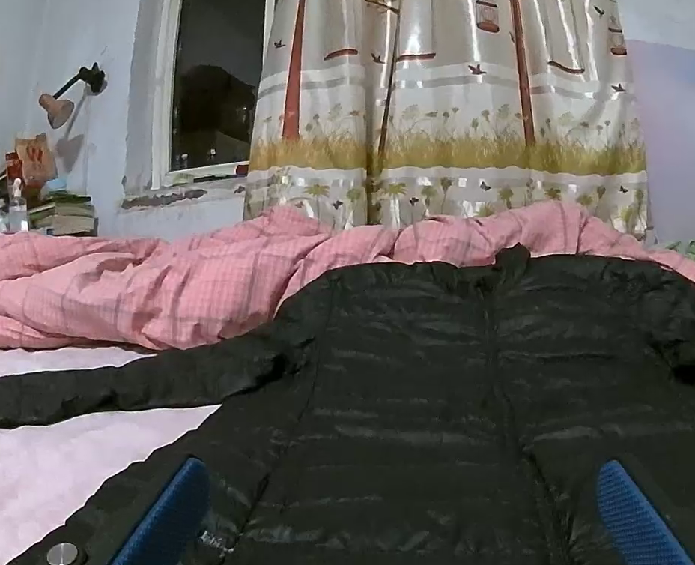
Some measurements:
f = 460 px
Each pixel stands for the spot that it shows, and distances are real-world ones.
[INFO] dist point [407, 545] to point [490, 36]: 129.6 centimetres
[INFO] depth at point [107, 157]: 159.9 centimetres
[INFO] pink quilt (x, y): [141, 288]
